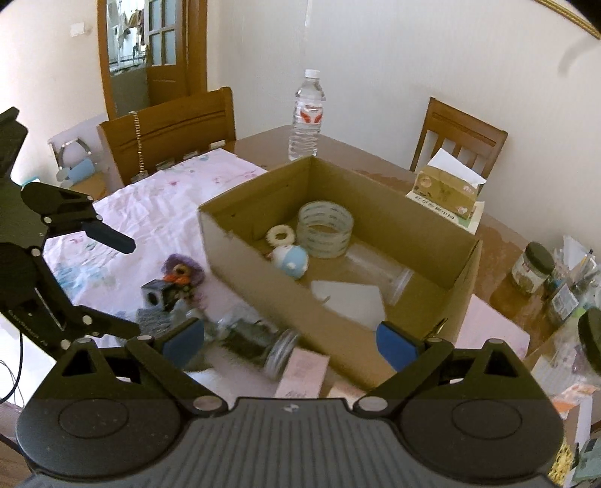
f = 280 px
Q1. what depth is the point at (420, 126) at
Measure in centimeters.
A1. It's roughly 112.0 centimeters from the lens.

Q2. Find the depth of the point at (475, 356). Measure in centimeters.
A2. 7.0 centimeters or so.

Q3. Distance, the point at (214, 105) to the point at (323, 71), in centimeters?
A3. I'd say 92.8 centimeters.

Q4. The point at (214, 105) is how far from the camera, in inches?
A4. Maybe 26.4 inches.

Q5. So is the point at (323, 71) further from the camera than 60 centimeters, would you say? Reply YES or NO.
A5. YES

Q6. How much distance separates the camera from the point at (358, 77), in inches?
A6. I'd say 46.2 inches.

